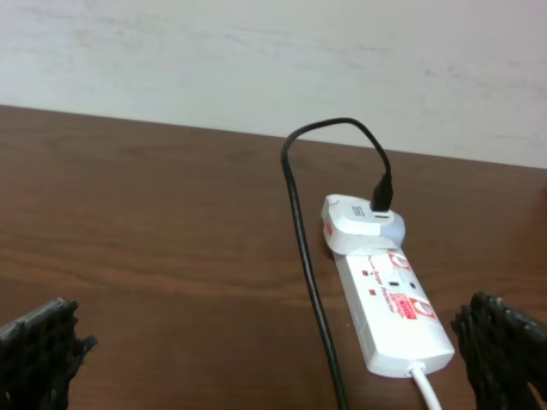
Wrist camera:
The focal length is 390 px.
How much further along its pointing direction must the tool tip go to reach the level of the white adaptor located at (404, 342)? Answer in inches.
Around 5.3 inches

Up or down from the gripper's aim in the wrist cam: how far to the white adaptor? Answer in inches.
Down by 5.4 inches

Identify whether the white adaptor is left or right of the gripper in the image.
Right

